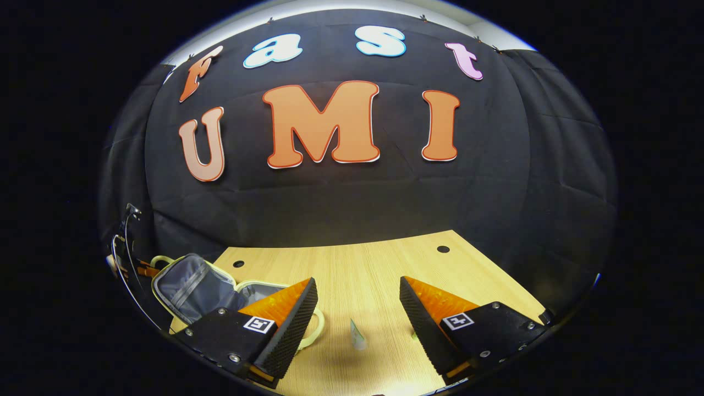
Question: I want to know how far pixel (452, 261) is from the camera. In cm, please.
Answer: 56.0 cm.

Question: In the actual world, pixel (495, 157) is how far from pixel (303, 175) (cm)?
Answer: 83.8 cm.

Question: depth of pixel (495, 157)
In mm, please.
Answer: 605 mm.

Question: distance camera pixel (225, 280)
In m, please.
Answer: 0.398 m.

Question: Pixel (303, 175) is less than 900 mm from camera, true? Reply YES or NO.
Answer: YES.

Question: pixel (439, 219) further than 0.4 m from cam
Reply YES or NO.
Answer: YES.

